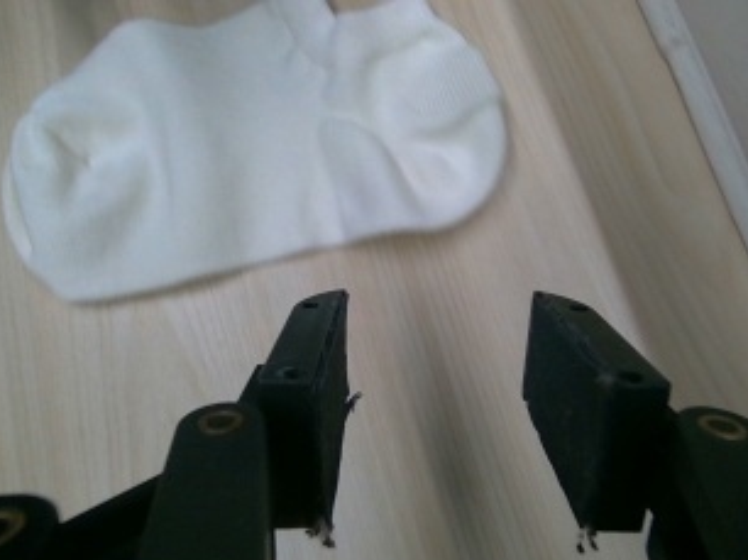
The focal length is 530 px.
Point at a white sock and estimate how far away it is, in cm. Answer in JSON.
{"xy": [270, 135], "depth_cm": 16.6}
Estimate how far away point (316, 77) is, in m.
0.169
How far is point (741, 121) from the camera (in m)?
0.147
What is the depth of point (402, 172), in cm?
16.2
